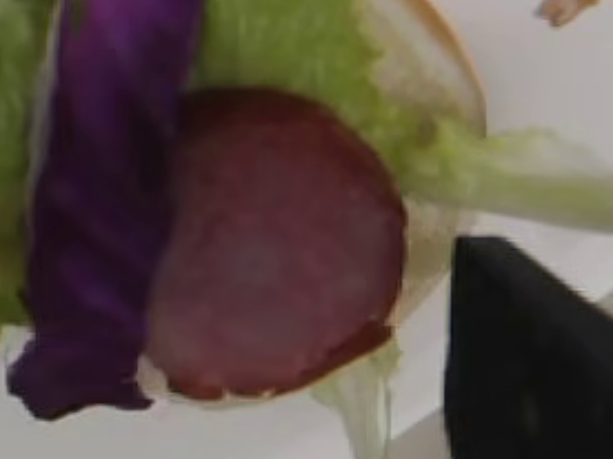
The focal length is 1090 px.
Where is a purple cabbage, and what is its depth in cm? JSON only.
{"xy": [125, 43], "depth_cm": 15.8}
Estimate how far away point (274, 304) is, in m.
0.182
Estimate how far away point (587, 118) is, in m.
0.210
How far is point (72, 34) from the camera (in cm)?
15.9
